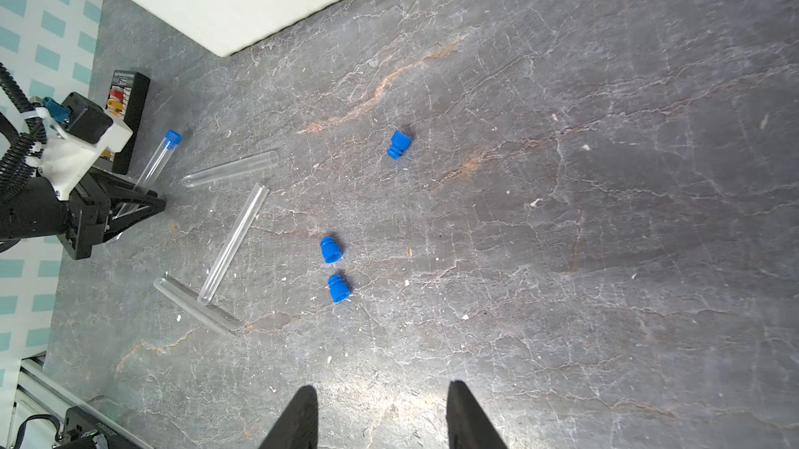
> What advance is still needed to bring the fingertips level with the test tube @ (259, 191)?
Around 25.2 centimeters.
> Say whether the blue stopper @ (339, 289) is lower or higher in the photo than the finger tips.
Higher.
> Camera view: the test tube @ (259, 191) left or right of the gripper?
Left.
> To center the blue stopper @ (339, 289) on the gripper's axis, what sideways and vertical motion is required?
Left: 3.7 centimeters, down: 6.9 centimeters.
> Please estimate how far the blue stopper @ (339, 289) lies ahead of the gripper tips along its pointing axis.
Around 15.9 centimeters.
